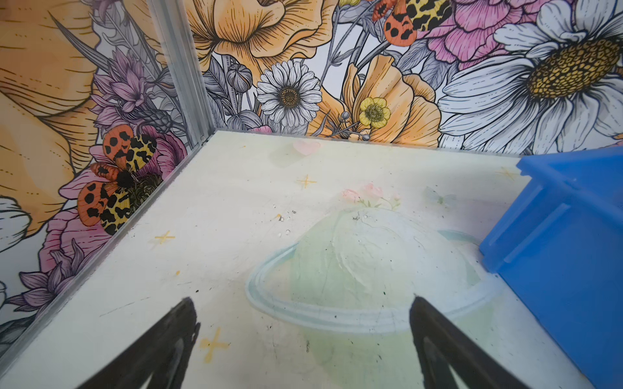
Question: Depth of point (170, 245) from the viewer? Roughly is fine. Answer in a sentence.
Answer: Point (170, 245) is at a depth of 0.25 m.

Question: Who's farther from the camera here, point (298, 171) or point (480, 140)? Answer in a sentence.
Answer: Comparing point (480, 140) and point (298, 171), the more distant object is point (480, 140).

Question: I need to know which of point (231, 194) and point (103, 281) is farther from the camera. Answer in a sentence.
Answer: Comparing point (103, 281) and point (231, 194), the more distant object is point (231, 194).

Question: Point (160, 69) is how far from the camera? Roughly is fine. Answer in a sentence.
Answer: In camera coordinates, point (160, 69) has a depth of 0.37 m.

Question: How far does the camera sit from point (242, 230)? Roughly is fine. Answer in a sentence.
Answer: The image puts point (242, 230) at a depth of 0.27 m.

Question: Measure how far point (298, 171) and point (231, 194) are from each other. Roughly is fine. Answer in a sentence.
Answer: The distance separating point (298, 171) and point (231, 194) is roughly 0.11 m.

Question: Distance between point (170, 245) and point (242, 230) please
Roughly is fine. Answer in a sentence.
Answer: The direct distance between point (170, 245) and point (242, 230) works out to 0.08 m.

